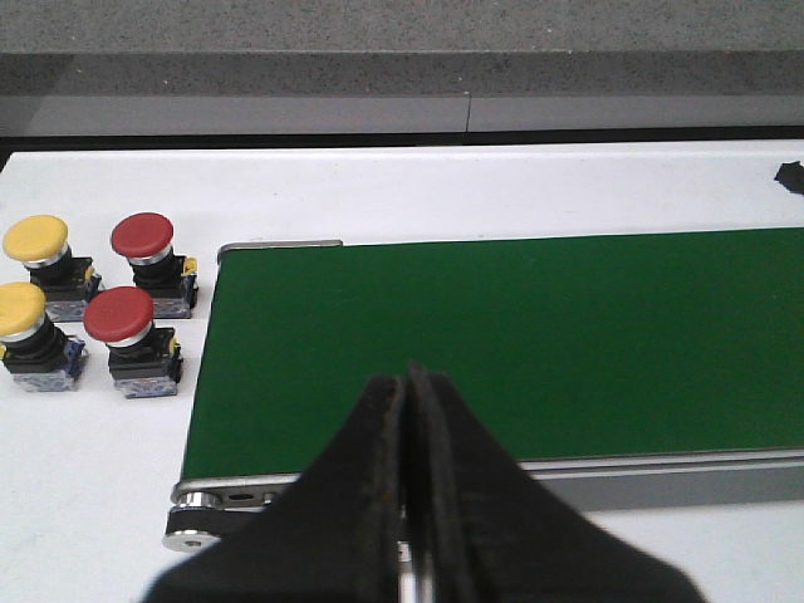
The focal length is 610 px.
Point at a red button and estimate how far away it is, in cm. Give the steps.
Pixel: (141, 235)
Edges: (112, 234), (172, 234)
Apparent span = 172 - 112 = 60 px
True span ≈ 3.7 cm
Distance from the camera = focal length × true span / apparent span = 610 × 3.7 / 60 = 37.6 cm
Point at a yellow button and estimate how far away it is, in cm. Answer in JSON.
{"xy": [38, 238], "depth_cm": 38.9}
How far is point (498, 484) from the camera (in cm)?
7.3
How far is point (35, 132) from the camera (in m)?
0.56
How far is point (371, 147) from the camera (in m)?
0.58
